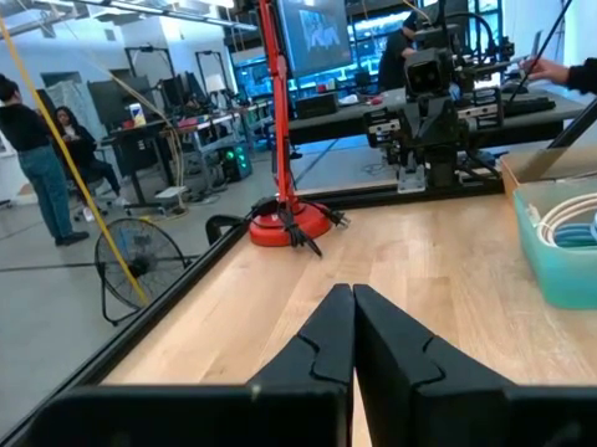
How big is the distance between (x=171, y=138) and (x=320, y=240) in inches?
178.60

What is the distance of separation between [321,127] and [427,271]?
69.1 centimetres

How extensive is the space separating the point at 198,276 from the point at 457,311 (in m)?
0.369

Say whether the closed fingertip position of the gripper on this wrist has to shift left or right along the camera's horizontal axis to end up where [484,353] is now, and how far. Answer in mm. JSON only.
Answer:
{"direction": "right", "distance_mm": 146}

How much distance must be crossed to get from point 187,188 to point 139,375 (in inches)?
181.00

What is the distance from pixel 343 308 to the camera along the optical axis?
3.47 inches

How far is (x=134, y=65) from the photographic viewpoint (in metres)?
5.103

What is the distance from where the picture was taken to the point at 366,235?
0.633 meters

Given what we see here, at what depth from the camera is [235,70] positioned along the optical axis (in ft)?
17.479

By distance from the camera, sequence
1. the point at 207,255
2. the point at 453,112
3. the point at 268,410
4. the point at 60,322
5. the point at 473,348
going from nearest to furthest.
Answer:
the point at 268,410, the point at 473,348, the point at 453,112, the point at 207,255, the point at 60,322

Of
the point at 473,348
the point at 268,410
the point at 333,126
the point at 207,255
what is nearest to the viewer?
the point at 268,410

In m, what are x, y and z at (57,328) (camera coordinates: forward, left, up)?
(2.455, 1.450, -0.635)

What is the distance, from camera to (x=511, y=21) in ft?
14.204

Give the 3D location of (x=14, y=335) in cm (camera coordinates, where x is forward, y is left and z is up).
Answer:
(248.0, 172.8, -68.6)

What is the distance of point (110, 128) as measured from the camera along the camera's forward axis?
4.585 m

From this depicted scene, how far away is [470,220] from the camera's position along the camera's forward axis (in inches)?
23.81

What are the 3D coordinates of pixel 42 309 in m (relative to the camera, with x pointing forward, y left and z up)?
(2.753, 1.725, -0.585)

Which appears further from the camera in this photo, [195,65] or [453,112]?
[195,65]

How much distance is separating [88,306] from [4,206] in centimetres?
442.7

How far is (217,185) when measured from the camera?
5192mm

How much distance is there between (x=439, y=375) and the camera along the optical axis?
59 millimetres

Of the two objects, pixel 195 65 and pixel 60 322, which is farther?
pixel 195 65

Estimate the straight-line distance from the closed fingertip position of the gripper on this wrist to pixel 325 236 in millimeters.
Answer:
554

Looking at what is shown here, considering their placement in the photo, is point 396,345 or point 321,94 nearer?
point 396,345

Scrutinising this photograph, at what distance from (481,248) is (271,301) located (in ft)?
0.913

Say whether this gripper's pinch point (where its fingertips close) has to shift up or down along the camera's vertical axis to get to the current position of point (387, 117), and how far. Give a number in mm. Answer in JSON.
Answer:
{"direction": "up", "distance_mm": 173}

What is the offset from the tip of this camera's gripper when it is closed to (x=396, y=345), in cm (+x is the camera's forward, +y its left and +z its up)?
(-3.8, -0.4, -0.2)
